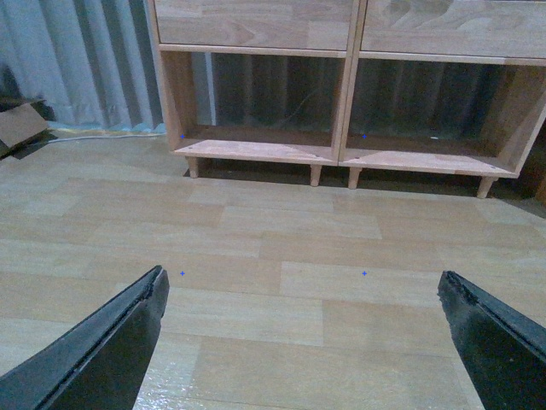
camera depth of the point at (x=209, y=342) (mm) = 674
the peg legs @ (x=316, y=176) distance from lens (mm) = 1215
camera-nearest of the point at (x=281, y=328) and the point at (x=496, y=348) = point at (x=496, y=348)
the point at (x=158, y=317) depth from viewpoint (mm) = 94
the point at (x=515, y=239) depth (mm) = 979
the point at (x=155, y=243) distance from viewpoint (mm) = 927
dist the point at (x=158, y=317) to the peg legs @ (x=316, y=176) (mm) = 1147
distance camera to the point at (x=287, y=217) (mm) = 1044
